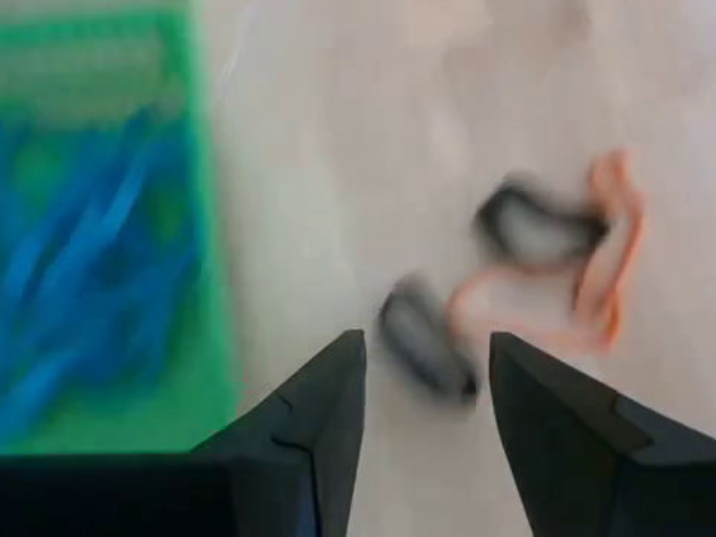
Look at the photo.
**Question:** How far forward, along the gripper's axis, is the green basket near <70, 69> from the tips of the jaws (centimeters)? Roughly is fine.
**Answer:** 10

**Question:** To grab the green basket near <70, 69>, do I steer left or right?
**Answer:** left

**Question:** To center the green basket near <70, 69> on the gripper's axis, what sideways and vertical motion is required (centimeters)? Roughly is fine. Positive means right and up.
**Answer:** -13, 6

